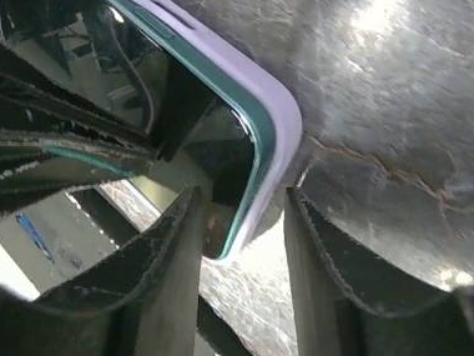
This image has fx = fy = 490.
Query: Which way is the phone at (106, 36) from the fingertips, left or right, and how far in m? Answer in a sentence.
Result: With respect to the gripper tips, the lateral displacement of the phone at (106, 36) is 0.046 m left.
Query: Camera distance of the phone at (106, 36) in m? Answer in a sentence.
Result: In this image, the depth of the phone at (106, 36) is roughly 0.163 m.
